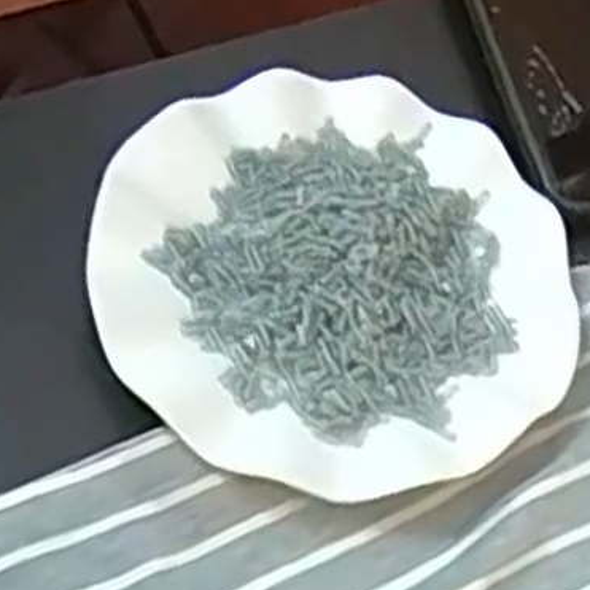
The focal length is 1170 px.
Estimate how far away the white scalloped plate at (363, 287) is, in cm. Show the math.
Edge pixels: (86, 287), (572, 287)
Real size ≈ 18.7 cm
Size in pixels = 572 − 86 = 486 px
Depth = focal length × real size / size in pixels = 1170 × 18.7 / 486 = 45.0 cm
